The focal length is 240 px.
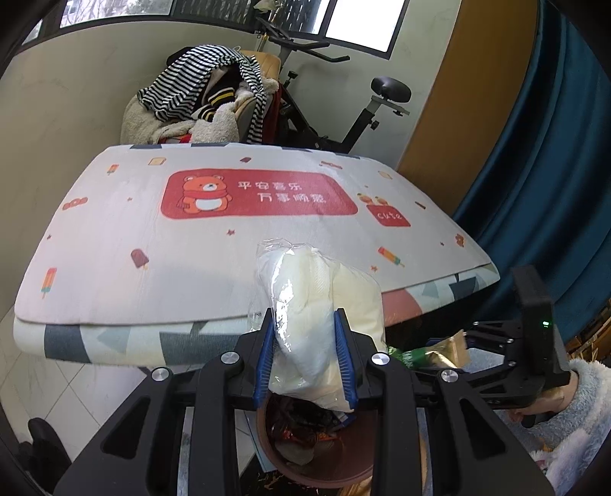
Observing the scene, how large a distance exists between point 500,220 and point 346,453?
0.797 meters

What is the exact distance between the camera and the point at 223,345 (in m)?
0.223

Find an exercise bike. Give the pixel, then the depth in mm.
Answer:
[360, 129], 1045 mm

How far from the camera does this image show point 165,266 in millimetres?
264

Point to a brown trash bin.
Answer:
[325,465]

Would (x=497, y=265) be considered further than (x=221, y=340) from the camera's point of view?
Yes

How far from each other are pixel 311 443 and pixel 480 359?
45.3 cm

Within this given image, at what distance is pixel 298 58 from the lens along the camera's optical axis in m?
1.122

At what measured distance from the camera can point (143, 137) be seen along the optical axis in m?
0.677

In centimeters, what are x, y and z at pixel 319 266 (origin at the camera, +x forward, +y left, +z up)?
(13.6, -0.9, -0.7)

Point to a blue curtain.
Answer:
[553, 171]

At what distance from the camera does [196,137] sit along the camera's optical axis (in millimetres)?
691

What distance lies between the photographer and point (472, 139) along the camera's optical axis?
59.8 cm

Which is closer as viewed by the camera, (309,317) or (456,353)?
(309,317)

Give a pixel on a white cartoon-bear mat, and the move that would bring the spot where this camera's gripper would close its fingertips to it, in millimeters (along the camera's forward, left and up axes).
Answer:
(152, 244), offset (152, 213, 48)

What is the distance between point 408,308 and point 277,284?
270mm

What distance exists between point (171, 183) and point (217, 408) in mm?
451

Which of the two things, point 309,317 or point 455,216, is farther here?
point 455,216

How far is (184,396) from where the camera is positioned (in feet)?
0.202

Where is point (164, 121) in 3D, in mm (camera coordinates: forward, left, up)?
(708, 561, 530)

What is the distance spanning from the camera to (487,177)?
0.613 meters
